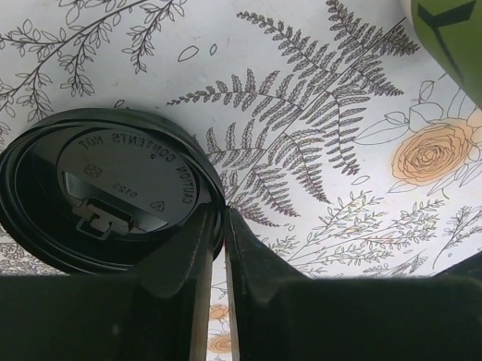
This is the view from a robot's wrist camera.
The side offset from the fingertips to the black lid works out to 5 centimeters to the left.
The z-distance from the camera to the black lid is 16 centimeters.
